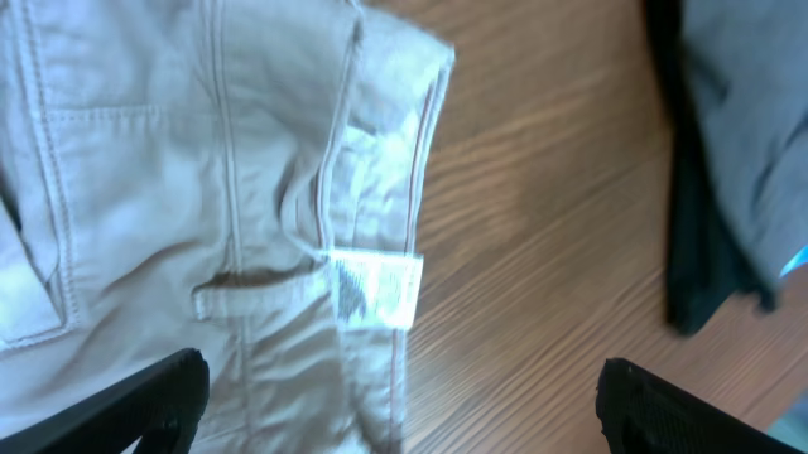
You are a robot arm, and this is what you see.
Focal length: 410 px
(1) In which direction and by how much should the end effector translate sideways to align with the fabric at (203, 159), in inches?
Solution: 3.7 in left, approximately.
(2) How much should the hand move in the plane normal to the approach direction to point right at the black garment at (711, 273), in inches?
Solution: Shift 9.9 in right and 4.2 in down.
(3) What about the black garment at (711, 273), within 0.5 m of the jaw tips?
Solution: yes
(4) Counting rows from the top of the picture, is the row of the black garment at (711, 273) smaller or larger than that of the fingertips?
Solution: The row number is smaller for the black garment at (711, 273).
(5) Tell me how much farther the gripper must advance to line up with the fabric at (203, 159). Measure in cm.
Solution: 11.6 cm along the approach axis.
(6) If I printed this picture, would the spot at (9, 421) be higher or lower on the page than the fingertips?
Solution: The spot at (9, 421) is lower in the picture.
